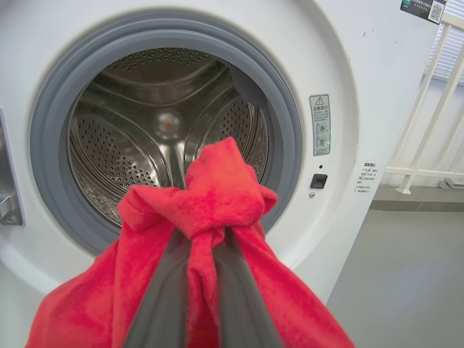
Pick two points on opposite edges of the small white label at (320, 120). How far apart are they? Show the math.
Actual size ≈ 7.6 cm
Opposite edges: (319, 95), (323, 154)
Apparent size = √((323 − 319)² + (154 − 95)²) = 59 px
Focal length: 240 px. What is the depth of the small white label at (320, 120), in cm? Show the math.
Depth = focal length × actual size ÷ apparent size = 240 × 7.6 ÷ 59 = 30.9 cm
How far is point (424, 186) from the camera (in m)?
1.416
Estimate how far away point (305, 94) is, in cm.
27.8
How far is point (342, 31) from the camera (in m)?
0.241
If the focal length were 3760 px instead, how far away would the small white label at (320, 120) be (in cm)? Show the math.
Depth = focal length × actual size ÷ apparent size = 3760 × 7.6 ÷ 59 = 484.3 cm
